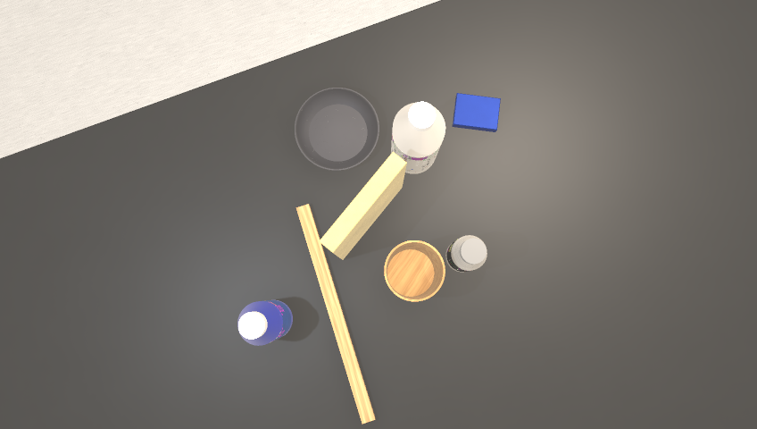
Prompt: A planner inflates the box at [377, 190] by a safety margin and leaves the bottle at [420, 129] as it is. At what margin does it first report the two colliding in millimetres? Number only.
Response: 18

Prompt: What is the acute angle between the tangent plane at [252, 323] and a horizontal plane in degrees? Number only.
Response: 0

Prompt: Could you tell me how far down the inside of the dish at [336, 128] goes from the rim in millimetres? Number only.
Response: 22

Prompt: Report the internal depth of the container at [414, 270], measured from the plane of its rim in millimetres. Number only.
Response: 96

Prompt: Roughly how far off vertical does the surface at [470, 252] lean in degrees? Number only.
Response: 90

